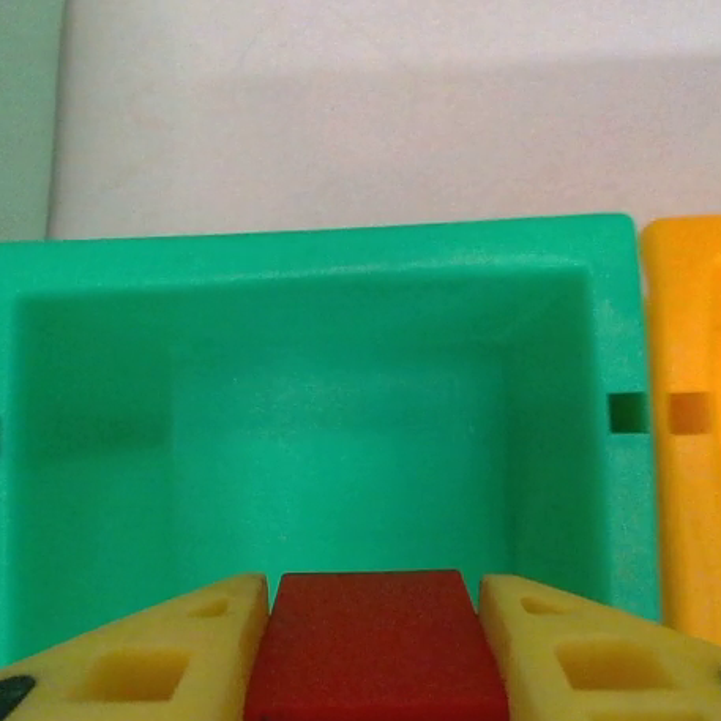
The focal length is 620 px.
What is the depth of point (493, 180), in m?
0.19
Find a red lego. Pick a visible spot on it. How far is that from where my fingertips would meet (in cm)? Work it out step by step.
Where the fingertips would meet: pixel (377, 608), depth ~ 9.4 cm
Red lego: pixel (374, 663), depth ~ 7.5 cm
Ahead = object depth - fingertip depth = 7.5 - 9.4 = -1.9 cm
Right of the fingertips ~ -0.1 cm
Down from the fingertips ~ 0.0 cm
Total distance = sqrt(ahead**2 + right**2 + down**2) = sqrt((-1.9)**2 + (-0.1)**2 + 0.0**2) = 1.9 cm
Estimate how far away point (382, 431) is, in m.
0.18
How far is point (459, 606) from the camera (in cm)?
8.9
